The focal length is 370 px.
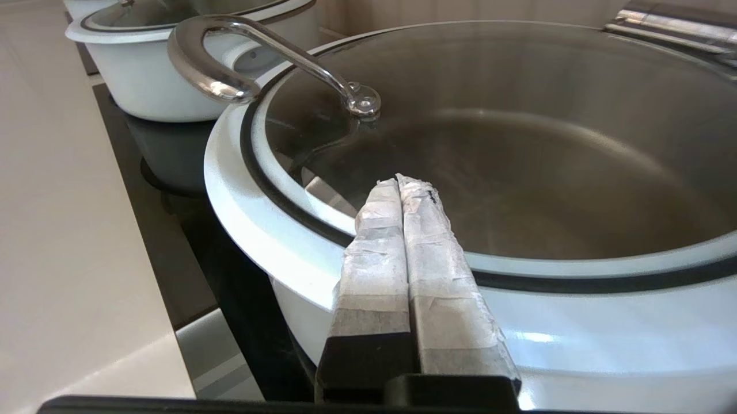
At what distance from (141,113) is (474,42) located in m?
0.438

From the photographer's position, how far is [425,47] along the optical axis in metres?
0.332

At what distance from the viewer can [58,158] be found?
44.1cm

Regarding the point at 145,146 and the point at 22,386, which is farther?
the point at 145,146

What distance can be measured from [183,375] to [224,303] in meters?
0.055

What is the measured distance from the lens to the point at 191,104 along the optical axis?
480 mm

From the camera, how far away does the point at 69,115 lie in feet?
1.776

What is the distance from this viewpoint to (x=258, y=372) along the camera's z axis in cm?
23.2

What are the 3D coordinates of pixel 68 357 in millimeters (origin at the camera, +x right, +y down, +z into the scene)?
(-194, 98, 238)

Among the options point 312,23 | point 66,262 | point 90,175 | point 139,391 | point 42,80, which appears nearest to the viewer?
point 139,391

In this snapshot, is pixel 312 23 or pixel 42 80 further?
pixel 42 80

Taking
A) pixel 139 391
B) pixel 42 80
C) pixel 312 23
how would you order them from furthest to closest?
1. pixel 42 80
2. pixel 312 23
3. pixel 139 391

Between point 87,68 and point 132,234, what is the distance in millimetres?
582

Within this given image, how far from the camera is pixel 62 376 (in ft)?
0.752

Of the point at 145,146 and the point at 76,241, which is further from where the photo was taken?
the point at 145,146

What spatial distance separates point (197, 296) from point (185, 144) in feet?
0.852

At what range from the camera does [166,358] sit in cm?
23.8

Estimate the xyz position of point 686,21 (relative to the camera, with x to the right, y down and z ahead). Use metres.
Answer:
(0.258, -0.151, 0.305)

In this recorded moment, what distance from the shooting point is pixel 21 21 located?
105.1cm

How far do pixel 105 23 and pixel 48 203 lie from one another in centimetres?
26.8

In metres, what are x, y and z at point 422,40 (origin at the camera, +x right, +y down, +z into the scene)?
(0.046, -0.146, 0.330)

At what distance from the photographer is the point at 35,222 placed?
345mm

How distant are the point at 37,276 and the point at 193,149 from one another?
0.211m
